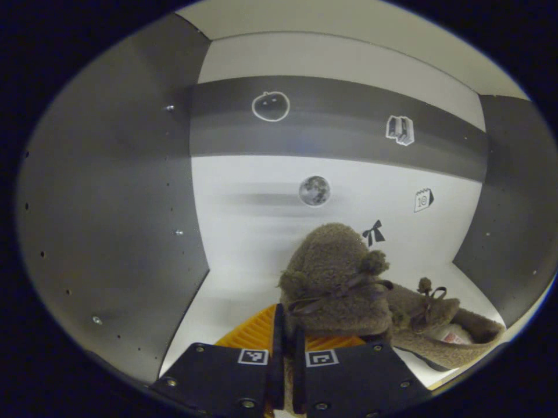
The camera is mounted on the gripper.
(1) So how far away from us is the moon near <314, 190> in this picture (mm)? Number only.
Solution: 227
(2) what is distance of the calendar near <423, 200> to the camera
Measure in mm. Number only.
Solution: 216
(3) Depth reading at the spot at <276, 126> (mm)? Number only.
Solution: 199
(4) Verify: the spot at <160, 174> has smaller depth from the camera than the black bow near <376, 233>.
Solution: Yes.
(5) Is it the case that the spot at <224, 233> is closer to the camera than the spot at <318, 183>?
Solution: No.
(6) Does the camera see the spot at <394, 201> from a shorter distance than the spot at <213, 330>?
Solution: No.
